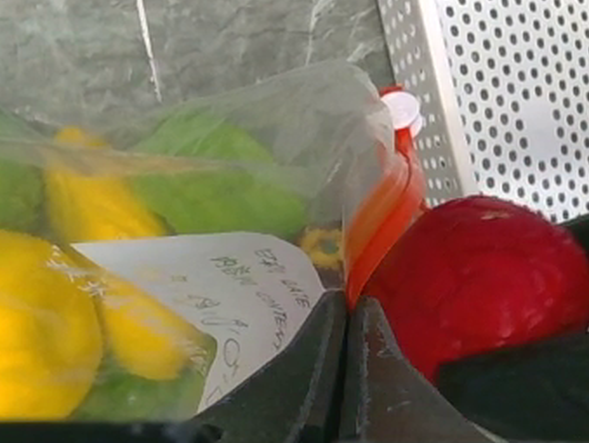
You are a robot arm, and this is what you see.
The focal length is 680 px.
point (515, 223) distance to camera:
18.5 cm
excess range of point (179, 119) relative to point (13, 407):
10.1 cm
camera depth of point (483, 153):
41.3 cm
